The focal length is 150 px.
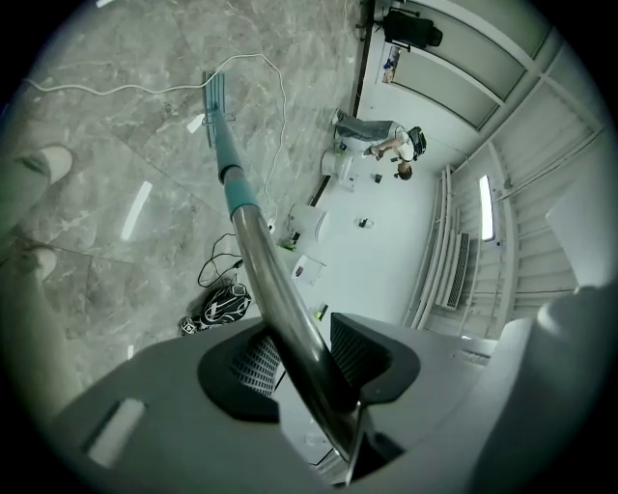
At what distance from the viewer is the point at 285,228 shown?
6.729 ft

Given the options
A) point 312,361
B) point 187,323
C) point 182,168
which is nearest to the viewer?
point 312,361

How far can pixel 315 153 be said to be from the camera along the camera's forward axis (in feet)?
5.882

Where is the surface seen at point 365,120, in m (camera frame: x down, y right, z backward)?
(-2.807, 1.265, -2.517)

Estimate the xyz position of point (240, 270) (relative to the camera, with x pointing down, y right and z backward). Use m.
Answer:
(0.241, -0.659, -1.336)

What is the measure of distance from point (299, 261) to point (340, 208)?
1453mm

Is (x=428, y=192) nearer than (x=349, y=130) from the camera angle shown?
No

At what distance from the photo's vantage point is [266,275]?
0.309ft

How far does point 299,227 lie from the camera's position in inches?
80.26

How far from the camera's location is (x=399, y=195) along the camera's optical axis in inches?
107.53

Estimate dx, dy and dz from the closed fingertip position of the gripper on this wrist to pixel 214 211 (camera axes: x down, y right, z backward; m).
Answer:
(-0.256, -0.561, -0.654)

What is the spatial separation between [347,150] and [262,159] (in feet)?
9.329

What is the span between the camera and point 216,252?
0.924 m

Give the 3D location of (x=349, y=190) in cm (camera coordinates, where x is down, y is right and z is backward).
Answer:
(-102.1, 74.4, -252.9)

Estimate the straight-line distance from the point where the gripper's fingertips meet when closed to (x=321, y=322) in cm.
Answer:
253.7

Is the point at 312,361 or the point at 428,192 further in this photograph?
the point at 428,192

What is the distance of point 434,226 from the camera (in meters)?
2.490

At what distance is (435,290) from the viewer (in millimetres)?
1880

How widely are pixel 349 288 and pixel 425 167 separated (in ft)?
11.333

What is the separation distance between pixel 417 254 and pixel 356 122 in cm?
257.8

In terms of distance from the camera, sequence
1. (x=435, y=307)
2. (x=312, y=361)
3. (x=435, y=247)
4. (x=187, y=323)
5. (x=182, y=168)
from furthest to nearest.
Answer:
(x=435, y=247) > (x=435, y=307) > (x=187, y=323) > (x=182, y=168) > (x=312, y=361)

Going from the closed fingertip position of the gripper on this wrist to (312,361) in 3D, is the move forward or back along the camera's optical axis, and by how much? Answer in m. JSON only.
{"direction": "back", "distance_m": 0.035}

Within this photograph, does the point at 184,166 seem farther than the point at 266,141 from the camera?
No

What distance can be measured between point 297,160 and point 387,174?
2.488 metres

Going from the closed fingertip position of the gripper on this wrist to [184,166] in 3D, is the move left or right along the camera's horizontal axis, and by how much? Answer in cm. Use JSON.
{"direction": "left", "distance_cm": 54.4}

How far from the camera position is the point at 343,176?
2.260 meters

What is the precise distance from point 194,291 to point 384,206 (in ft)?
10.435
